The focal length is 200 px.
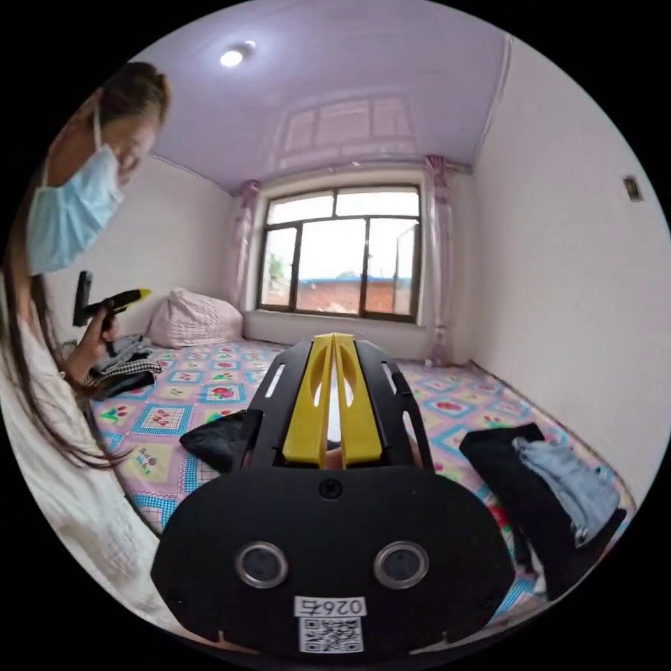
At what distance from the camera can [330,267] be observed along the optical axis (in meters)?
2.608

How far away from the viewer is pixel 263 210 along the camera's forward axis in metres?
2.680

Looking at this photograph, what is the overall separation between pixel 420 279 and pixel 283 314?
1835 millimetres

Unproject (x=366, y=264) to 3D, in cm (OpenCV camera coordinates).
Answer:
(41.8, -99.1, 246.2)

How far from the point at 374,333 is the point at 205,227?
9.496 feet

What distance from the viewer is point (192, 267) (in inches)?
90.53

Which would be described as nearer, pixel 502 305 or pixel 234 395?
pixel 234 395

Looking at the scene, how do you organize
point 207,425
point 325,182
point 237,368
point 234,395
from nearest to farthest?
1. point 207,425
2. point 234,395
3. point 237,368
4. point 325,182

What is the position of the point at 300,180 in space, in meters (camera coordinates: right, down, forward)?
(-0.501, -2.363, 2.353)

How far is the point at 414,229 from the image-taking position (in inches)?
87.60

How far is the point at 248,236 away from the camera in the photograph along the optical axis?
2.606 metres

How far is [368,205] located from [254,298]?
7.163 feet

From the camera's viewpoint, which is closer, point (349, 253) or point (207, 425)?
point (207, 425)

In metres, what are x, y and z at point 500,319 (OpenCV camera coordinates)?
(1.730, -0.221, 1.630)

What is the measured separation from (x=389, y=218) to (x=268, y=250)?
1.877 m

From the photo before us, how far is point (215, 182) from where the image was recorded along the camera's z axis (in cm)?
216.5

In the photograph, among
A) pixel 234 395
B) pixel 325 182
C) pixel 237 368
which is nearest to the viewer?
pixel 234 395

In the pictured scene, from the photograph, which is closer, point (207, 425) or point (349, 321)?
point (207, 425)

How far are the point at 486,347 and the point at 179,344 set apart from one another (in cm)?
349.4

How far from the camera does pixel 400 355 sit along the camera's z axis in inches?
90.98

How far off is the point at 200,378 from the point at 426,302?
2404mm

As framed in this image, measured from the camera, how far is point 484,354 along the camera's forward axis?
1896 millimetres

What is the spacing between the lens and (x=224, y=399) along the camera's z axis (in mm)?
1009
